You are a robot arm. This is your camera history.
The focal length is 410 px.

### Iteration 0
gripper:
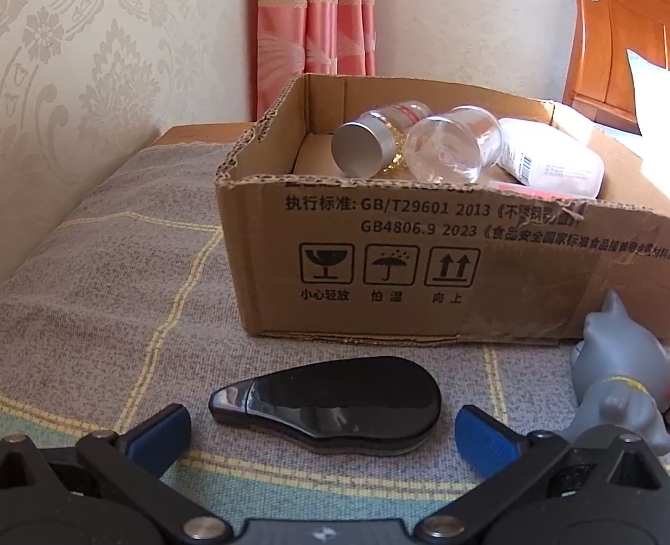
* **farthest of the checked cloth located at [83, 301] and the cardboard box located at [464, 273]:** the checked cloth
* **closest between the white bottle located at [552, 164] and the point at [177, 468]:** the point at [177, 468]
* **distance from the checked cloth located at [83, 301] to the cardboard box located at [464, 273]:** 8 in
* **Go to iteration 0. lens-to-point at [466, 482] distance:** 5 in
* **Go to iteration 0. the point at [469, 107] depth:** 11 in

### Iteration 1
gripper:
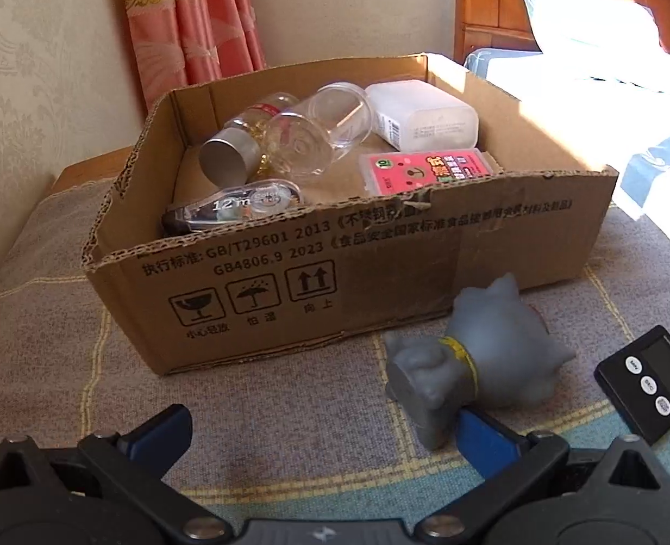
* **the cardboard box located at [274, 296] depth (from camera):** 7 in

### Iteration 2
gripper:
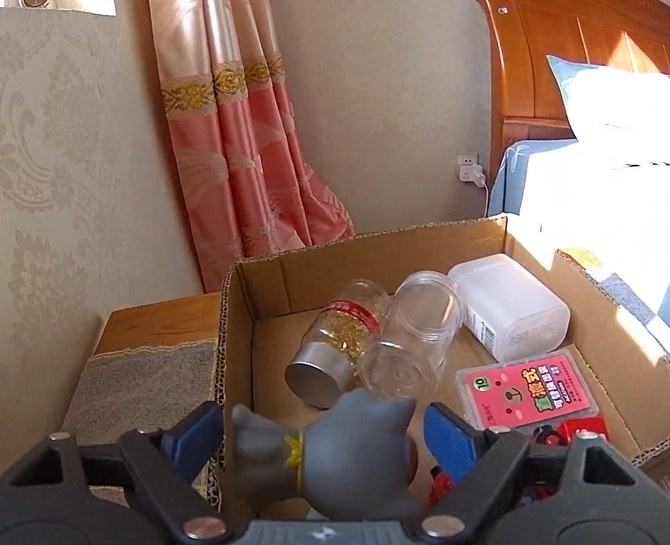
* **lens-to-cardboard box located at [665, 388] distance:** 7 in
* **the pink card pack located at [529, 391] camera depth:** 9 in
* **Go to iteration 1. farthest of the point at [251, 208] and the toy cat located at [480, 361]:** the point at [251, 208]
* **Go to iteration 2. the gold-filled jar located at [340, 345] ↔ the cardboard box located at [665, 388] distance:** 8 in
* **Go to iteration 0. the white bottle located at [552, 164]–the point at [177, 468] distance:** 11 in
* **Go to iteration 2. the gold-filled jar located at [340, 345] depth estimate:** 10 in
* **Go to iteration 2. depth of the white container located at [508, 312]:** 10 in
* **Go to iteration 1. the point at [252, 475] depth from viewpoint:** 6 in
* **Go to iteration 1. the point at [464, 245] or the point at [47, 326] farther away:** the point at [47, 326]
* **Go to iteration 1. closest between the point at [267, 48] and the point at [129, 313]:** the point at [129, 313]
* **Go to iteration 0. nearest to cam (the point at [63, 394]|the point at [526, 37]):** the point at [63, 394]
